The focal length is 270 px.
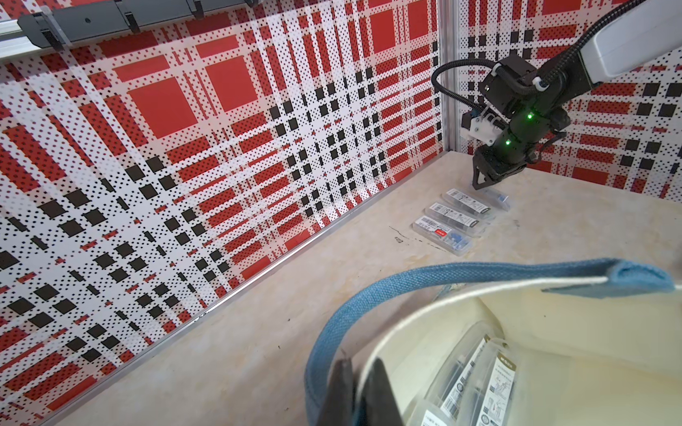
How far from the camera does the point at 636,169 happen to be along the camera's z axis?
0.542 meters

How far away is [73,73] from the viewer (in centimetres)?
39.5

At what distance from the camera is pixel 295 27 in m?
0.539

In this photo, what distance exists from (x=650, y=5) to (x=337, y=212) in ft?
2.003

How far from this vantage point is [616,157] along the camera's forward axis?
0.561m

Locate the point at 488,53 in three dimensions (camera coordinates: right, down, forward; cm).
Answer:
(37.3, -37.4, 67.6)

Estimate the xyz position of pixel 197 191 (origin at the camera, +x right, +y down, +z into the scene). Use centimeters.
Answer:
(-27.2, -3.7, 54.1)

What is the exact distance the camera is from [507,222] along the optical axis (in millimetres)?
535

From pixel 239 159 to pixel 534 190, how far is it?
63.8 centimetres

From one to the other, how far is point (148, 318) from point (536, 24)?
98.8 cm

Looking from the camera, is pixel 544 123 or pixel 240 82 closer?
pixel 544 123

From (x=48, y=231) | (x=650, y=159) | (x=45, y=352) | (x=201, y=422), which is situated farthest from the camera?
(x=650, y=159)

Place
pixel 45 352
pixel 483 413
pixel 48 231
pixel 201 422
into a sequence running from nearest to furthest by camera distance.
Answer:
pixel 483 413 → pixel 201 422 → pixel 48 231 → pixel 45 352

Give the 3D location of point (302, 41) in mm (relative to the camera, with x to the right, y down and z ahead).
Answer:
(-74, -317, 556)

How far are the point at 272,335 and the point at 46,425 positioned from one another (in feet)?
1.275

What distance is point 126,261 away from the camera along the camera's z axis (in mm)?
510

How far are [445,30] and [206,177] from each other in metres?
0.693

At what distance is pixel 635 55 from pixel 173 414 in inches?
29.77

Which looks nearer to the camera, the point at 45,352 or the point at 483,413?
the point at 483,413

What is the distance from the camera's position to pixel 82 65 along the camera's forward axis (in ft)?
1.300

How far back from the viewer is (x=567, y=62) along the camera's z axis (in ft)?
1.148

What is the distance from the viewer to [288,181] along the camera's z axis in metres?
0.643

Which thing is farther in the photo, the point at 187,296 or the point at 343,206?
the point at 343,206
